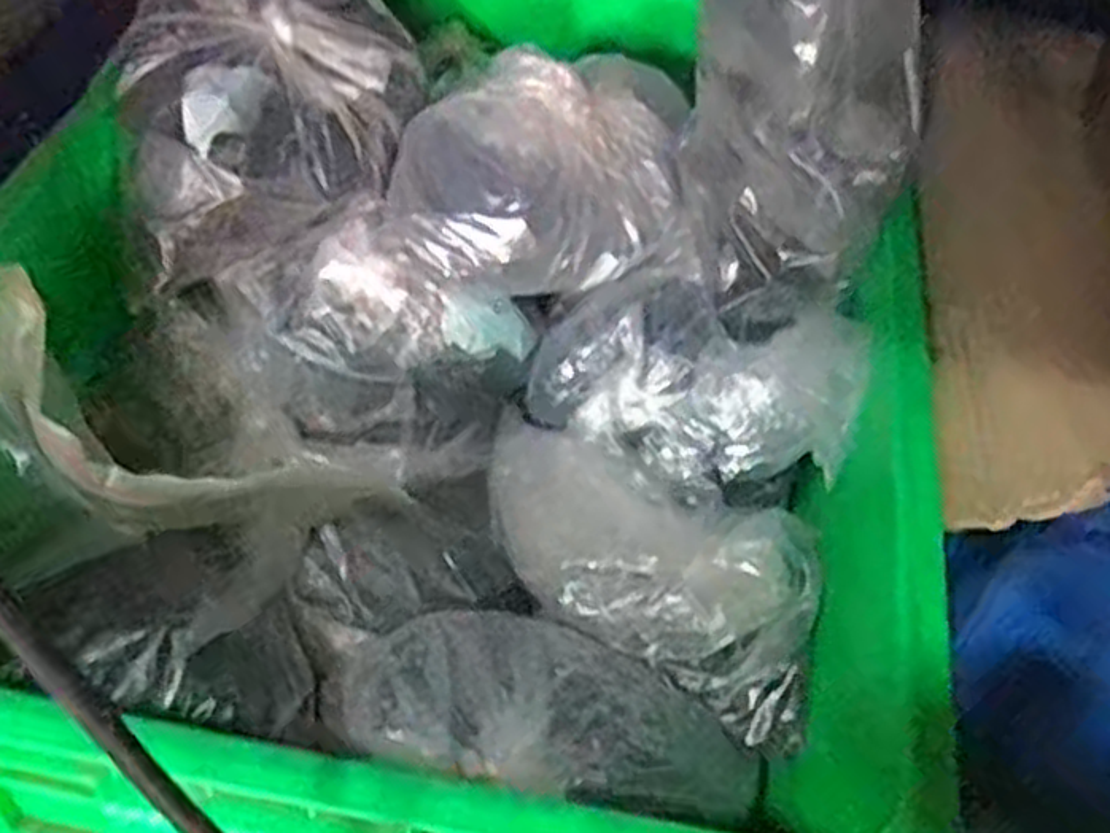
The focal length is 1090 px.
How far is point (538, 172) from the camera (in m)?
0.557
